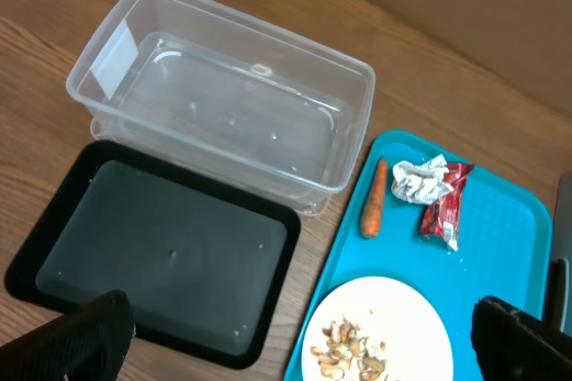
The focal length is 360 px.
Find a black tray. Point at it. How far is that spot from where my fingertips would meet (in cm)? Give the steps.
Where the fingertips would meet: pixel (301, 311), depth ≈ 9.5 cm
Black tray: pixel (147, 231), depth ≈ 42.5 cm
Ahead = object depth - fingertip depth = 42.5 - 9.5 = 33.0 cm
Right of the fingertips ≈ -18.7 cm
Down from the fingertips ≈ 2.1 cm
Straight-line distance = √(ahead² + right² + down²) = √(33.0² + (-18.7)² + 2.1²) = 38.0 cm
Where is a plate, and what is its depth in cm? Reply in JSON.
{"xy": [377, 302], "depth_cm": 45.3}
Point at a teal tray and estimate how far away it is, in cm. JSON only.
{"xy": [496, 266], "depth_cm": 51.5}
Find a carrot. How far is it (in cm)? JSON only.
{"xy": [372, 214], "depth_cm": 47.3}
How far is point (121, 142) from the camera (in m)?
0.445
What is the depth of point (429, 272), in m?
0.489
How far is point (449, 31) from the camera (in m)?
0.620
